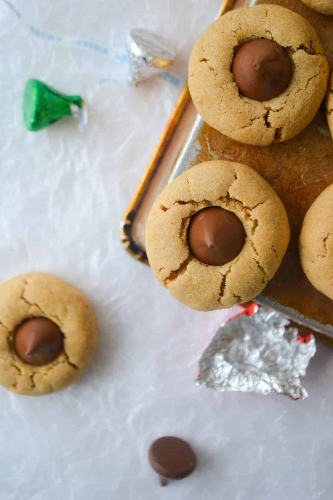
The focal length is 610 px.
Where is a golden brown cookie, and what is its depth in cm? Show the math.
Position in the image: (234, 200)
Endpoints: (183, 302), (250, 169)
Size in pixels = sqrt((250 - 183)^2 + (302 - 169)^2) = 149 px
Physical size ≈ 5.5 cm
Distance from the camera = focal length * physical size / size in pixels = 610 * 5.5 / 149 = 22.5 cm
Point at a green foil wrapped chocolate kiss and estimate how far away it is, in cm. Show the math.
Position in the image: (46, 105)
Endpoints: (23, 105), (82, 104)
Size in pixels = sqrt((82 - 23)^2 + (105 - 104)^2) = 59 px
Physical size ≈ 2.5 cm
Distance from the camera = focal length * physical size / size in pixels = 610 * 2.5 / 59 = 25.8 cm
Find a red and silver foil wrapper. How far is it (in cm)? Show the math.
Position in the image: (257, 356)
Endpoints: (199, 362), (315, 352)
Size in pixels = sqrt((315 - 199)^2 + (362 - 352)^2) = 116 px
Physical size ≈ 5.0 cm
Distance from the camera = focal length * physical size / size in pixels = 610 * 5.0 / 116 = 26.3 cm
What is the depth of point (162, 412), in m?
0.282
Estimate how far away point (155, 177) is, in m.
0.266
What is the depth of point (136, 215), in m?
0.268
